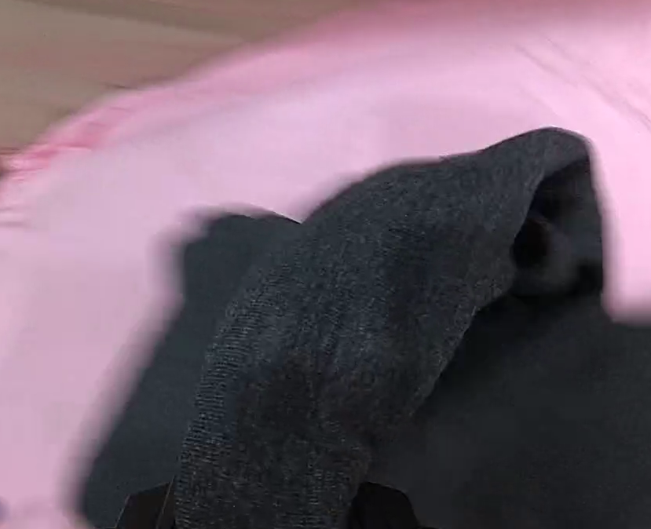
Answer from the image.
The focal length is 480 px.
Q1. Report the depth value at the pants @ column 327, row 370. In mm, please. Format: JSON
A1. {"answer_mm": 90}

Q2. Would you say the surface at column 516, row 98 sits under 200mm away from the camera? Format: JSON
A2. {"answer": false}

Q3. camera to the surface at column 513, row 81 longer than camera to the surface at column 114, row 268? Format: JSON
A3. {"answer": false}

